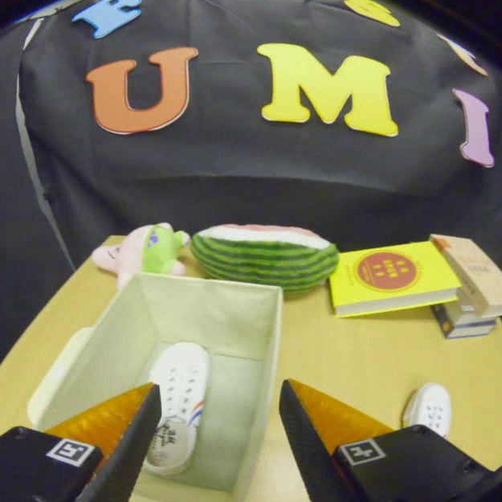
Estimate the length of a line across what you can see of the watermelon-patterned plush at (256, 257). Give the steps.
Actual span ≈ 28.9 cm
Endpoints: (192, 253), (338, 263)
Span in pixels = √((338 − 192)² + (263 − 253)²) = 146 px
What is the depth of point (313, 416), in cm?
10.0
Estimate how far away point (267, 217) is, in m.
0.701
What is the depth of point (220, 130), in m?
0.559
